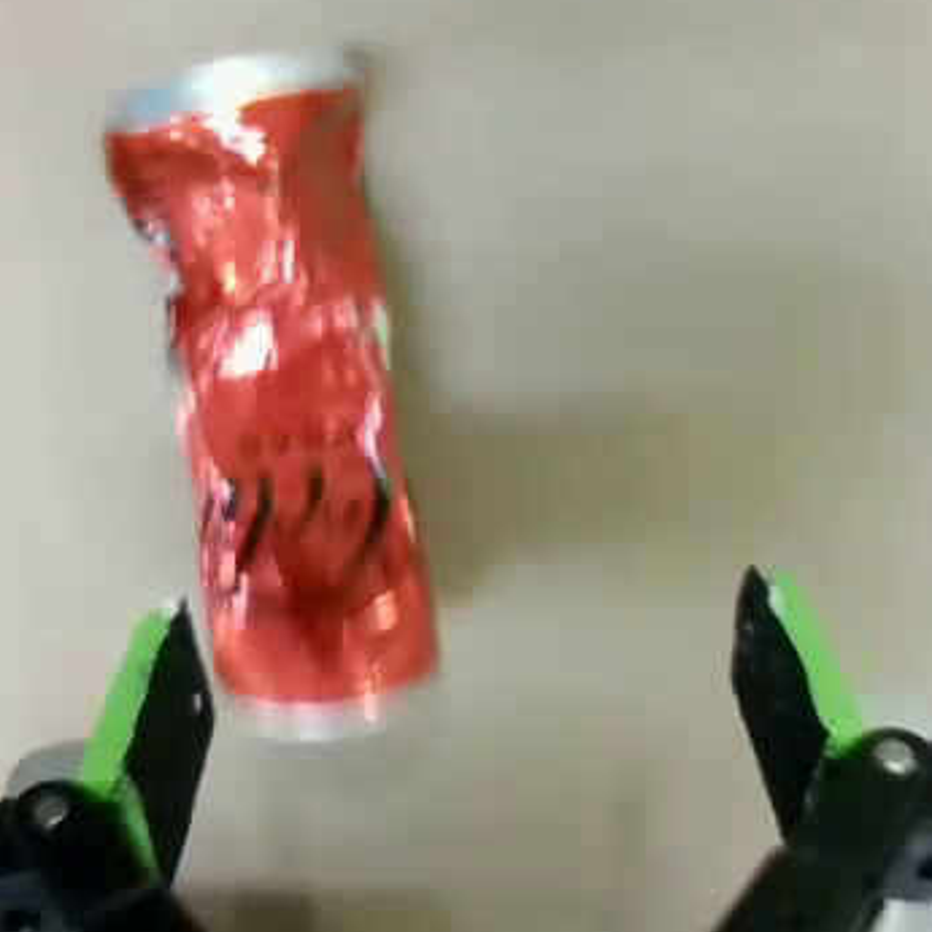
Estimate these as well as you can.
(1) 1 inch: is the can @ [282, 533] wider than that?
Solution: yes
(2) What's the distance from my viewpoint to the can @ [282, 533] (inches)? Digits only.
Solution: 7
